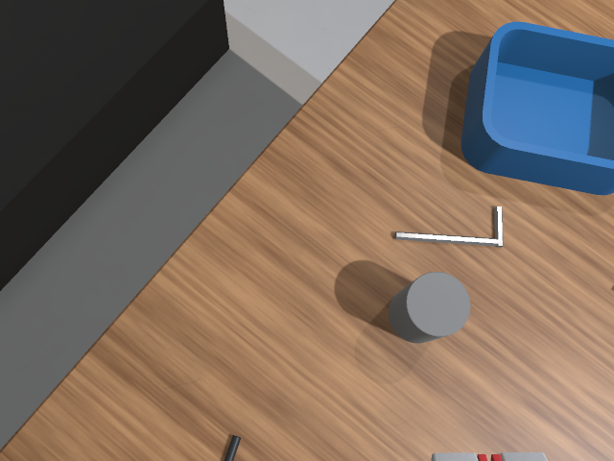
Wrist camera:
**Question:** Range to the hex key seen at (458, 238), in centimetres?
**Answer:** 43.2cm

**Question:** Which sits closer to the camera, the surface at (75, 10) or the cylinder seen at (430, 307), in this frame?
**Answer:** the cylinder seen at (430, 307)

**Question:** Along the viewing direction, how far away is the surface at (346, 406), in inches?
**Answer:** 15.9in

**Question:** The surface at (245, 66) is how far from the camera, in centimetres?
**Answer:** 117.3cm

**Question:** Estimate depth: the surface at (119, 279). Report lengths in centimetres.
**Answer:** 105.9cm

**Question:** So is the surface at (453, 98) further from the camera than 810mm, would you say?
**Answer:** no

